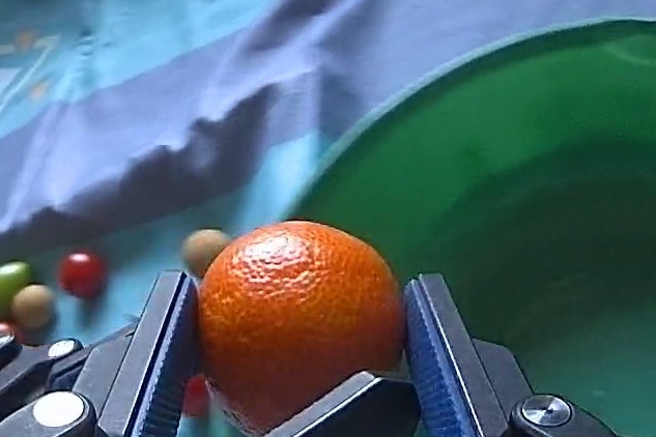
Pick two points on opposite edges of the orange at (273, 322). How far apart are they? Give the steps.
Actual size ≈ 3.9 cm
Opposite edges: (203, 358), (387, 266)
Size in pixels = √((387 - 203)² + (358 - 266)²) = 206 px
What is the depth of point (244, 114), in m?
0.332
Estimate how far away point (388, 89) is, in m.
0.333
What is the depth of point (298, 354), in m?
0.107
